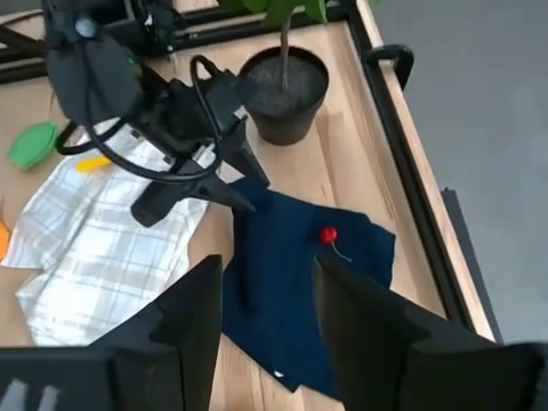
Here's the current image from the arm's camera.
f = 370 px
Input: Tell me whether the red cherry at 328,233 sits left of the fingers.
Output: Nope
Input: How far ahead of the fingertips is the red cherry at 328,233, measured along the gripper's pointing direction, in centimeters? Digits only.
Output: 34.3
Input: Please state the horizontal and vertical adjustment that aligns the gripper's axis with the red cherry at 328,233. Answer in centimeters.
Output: 10.6 right and 14.8 down
